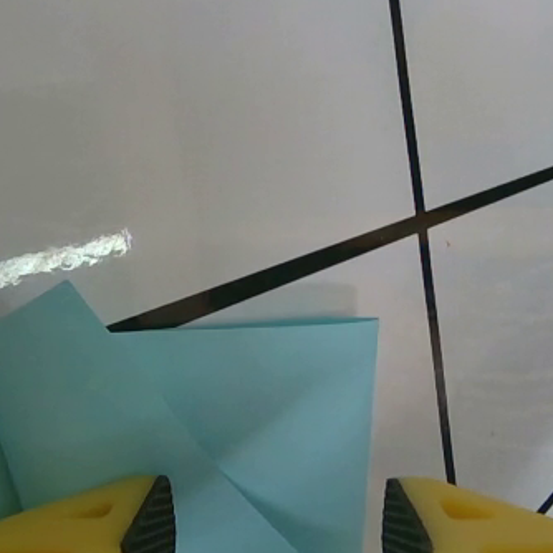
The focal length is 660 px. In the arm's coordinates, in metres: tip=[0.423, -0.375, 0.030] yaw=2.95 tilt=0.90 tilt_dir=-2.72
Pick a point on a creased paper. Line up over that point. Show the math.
Creased paper: at (239, 396)
Where the gripper would land: (204, 479)
Offset right in the picture ~ 0.008 m
Offset up in the picture ~ 0.012 m
Picture right, in the arm's axes = (cos(yaw), sin(yaw)) = (cos(2.95), sin(2.95)) = (-0.982, 0.190)
Picture up, in the arm's axes = (-sin(yaw), cos(yaw)) = (-0.190, -0.982)
Move = offset right * picture right + offset up * picture up = 0.008 * (-0.982, 0.190) + 0.012 * (-0.190, -0.982) = (-0.010, -0.010) m
New position = tip + move = (0.423, -0.375) + (-0.010, -0.010) = (0.413, -0.385) m
Distance to move = sqrt((-0.010)**2 + (-0.010)**2) = 0.014 m
Lined up to begin with (within 0.02 m)? 0.014 < 0.02, so yes
